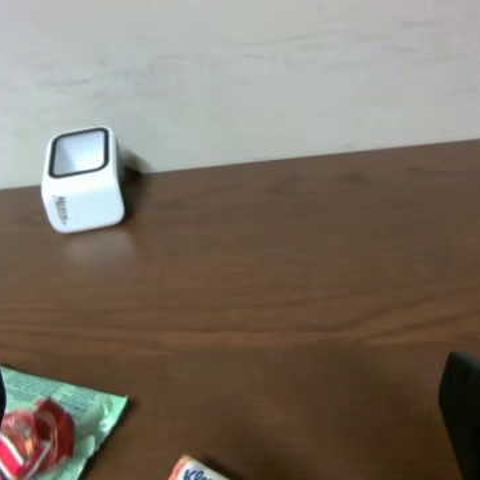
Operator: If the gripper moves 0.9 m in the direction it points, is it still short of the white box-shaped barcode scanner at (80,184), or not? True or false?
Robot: False.
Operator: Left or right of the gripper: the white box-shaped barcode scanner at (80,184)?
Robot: left
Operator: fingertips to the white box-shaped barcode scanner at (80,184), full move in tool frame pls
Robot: Left by 0.152 m, down by 0.072 m, forward by 0.382 m.
